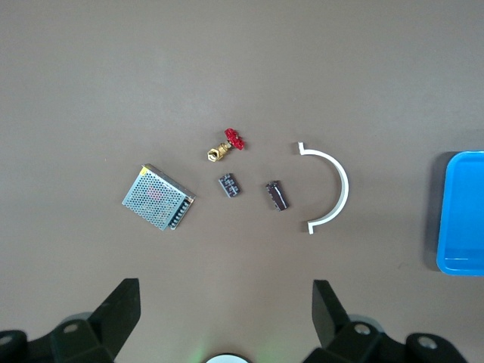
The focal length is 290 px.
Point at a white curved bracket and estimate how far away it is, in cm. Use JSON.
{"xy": [305, 151], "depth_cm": 60.6}
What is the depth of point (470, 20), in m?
0.560
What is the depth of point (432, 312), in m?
0.669
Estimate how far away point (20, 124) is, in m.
0.660
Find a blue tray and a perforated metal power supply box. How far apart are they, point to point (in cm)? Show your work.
Blue tray: at (461, 236), depth ≈ 63.1 cm
Perforated metal power supply box: at (156, 198), depth ≈ 63.5 cm
Difference in the image plane ≈ 66.7 cm
Depth difference = 63.5 − 63.1 = 0.4 cm
Distance = √(difference in the image plane² + depth difference²) = √(66.7² + 0.4²) = 66.7 cm
